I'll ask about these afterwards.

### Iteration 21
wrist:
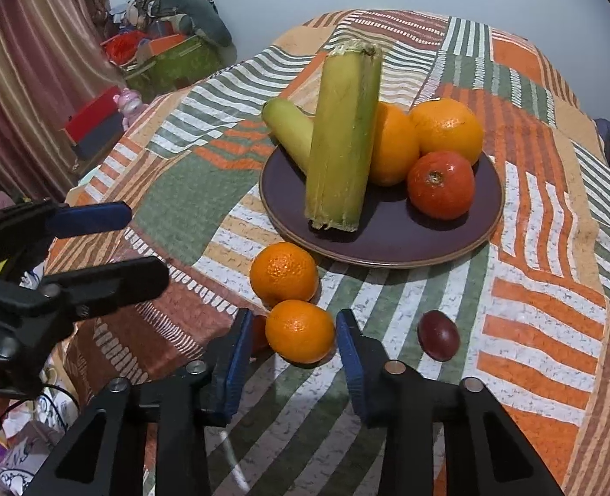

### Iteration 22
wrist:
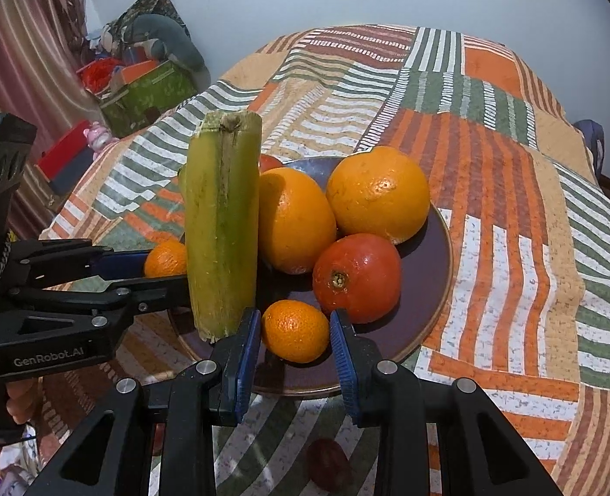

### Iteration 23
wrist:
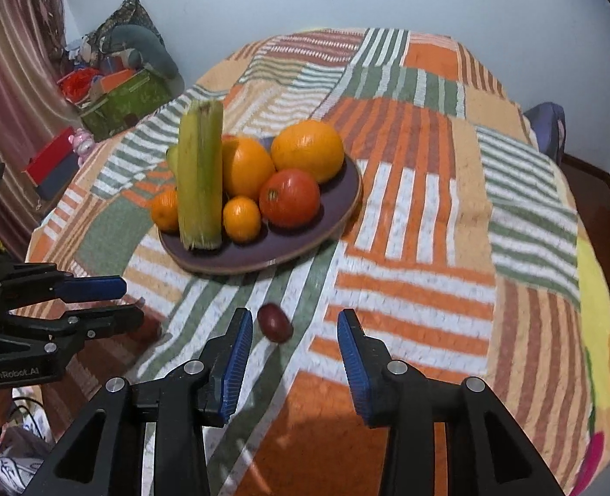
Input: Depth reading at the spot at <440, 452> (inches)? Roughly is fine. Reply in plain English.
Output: 4 inches, roughly.
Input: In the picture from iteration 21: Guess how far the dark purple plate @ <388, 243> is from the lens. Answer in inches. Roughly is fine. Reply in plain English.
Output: I'd estimate 6 inches.
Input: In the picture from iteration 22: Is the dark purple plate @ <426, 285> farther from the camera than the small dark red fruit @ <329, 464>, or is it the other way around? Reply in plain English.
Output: That's the dark purple plate.
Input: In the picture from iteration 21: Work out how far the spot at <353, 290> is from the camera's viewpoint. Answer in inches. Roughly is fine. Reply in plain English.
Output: 6 inches.
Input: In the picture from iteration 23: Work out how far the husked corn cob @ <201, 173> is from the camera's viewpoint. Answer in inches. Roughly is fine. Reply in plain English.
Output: About 7 inches.
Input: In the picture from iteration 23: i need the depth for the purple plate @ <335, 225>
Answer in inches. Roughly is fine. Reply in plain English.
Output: It's 7 inches away.
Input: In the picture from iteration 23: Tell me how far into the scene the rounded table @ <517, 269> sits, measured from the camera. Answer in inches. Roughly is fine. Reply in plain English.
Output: Around 6 inches.
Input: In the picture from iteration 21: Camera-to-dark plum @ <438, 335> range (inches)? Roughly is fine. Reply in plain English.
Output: Roughly 5 inches from the viewpoint.
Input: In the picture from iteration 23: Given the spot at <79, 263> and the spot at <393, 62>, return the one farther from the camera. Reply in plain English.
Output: It's the spot at <393, 62>.
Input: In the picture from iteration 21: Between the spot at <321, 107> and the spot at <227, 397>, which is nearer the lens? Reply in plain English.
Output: The spot at <227, 397> sits closer.
